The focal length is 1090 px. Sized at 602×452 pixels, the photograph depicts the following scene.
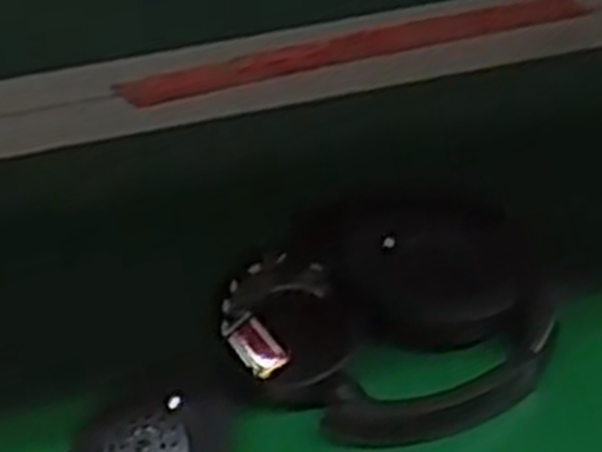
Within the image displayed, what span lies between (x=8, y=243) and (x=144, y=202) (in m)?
0.108

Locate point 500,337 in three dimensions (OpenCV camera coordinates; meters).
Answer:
(0.094, 0.053, 0.512)

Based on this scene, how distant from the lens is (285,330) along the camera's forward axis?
1.771 feet

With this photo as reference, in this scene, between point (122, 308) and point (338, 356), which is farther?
point (122, 308)

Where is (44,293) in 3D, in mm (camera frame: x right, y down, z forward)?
(-189, 50, 822)

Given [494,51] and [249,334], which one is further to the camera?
[494,51]

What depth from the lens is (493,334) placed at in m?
0.515

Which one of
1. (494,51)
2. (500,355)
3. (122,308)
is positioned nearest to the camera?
(500,355)

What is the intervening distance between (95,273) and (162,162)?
10.0 cm

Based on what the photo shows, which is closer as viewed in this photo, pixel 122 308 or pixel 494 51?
pixel 494 51

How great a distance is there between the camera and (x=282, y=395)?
1.689 ft

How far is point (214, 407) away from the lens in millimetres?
513

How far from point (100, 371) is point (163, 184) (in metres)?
0.149

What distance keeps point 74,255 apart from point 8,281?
53 millimetres

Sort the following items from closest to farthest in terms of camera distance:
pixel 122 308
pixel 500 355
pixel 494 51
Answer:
pixel 500 355 → pixel 494 51 → pixel 122 308

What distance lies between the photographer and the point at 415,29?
0.719 meters

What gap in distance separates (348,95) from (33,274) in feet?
0.911

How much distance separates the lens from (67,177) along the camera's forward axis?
0.801 m

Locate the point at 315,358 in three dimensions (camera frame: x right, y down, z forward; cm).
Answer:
(0.7, 6.3, 52.1)

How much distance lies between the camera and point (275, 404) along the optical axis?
0.516m

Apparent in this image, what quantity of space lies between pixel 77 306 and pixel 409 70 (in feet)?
0.998

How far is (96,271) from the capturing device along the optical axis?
31.94 inches

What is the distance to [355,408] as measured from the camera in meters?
0.487
